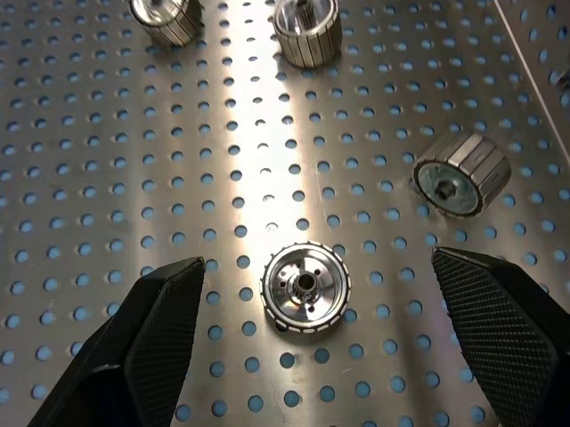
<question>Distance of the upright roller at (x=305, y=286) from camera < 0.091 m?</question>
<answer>No</answer>
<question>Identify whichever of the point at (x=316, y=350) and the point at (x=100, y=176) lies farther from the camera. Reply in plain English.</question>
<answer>I'd go with the point at (x=100, y=176).</answer>
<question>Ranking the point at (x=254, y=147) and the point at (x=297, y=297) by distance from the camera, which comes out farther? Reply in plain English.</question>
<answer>The point at (x=254, y=147) sits farther back.</answer>
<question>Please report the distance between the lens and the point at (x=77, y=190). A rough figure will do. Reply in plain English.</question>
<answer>Maybe 0.18 m.</answer>
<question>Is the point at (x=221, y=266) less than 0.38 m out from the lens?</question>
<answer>Yes</answer>
